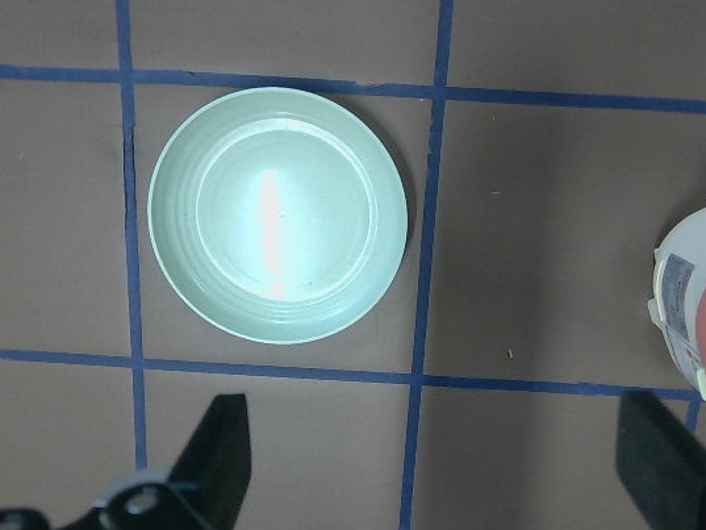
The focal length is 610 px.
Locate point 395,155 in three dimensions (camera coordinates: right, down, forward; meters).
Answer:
(0.033, -0.087, 0.481)

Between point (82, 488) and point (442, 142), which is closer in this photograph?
point (442, 142)

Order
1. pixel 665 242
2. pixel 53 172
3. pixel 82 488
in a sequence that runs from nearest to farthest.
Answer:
pixel 665 242 → pixel 53 172 → pixel 82 488

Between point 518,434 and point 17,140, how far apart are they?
47.9 cm

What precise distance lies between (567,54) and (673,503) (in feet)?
1.354

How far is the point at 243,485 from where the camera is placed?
0.139 meters

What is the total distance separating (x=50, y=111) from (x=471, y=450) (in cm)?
44.4

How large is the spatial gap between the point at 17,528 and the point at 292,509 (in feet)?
1.564

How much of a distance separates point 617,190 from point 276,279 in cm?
28.3

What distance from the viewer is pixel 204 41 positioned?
18.70 inches

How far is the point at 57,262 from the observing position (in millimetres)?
516

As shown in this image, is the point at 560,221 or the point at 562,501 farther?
the point at 562,501

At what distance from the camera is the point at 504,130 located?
0.472 m

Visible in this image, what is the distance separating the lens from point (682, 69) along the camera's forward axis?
454 mm

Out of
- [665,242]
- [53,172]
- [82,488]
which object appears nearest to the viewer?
[665,242]

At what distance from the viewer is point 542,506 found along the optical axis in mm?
527

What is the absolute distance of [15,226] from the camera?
0.513m

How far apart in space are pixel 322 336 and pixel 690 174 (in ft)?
1.052

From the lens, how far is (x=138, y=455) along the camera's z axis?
1.785 ft

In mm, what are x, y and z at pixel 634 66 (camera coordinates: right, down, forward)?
(217, -153, 456)

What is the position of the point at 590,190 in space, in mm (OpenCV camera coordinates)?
(189, -60, 475)

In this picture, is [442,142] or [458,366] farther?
[458,366]

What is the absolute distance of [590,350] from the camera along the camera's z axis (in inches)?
19.62
